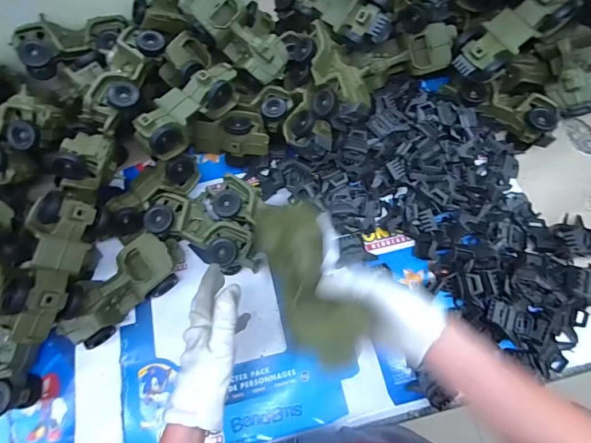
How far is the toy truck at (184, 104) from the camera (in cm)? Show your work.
Edges: (144, 148), (233, 68)
Physical size ~ 19.0 cm
Size in pixels = sqrt((233 - 144)**2 + (148 - 68)**2) = 120 px
Focal length ~ 370 px
Depth = focal length * physical size / size in pixels = 370 * 19.0 / 120 = 58.6 cm
